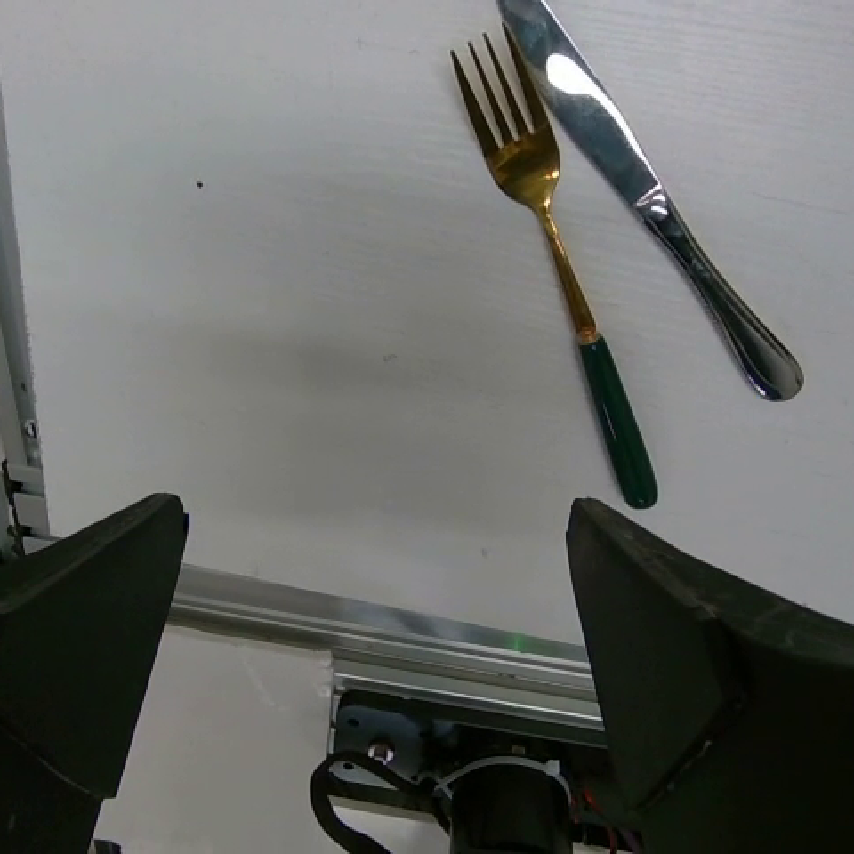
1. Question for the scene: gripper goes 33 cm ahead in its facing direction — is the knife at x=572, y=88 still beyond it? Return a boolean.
False
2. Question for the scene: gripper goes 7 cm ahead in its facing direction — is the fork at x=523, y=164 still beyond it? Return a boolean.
True
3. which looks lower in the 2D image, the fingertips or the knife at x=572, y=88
The fingertips.
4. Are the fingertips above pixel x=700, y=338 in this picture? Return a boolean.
False.
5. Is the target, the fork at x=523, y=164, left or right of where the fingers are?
Right.
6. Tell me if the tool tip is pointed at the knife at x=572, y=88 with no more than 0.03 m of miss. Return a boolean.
False
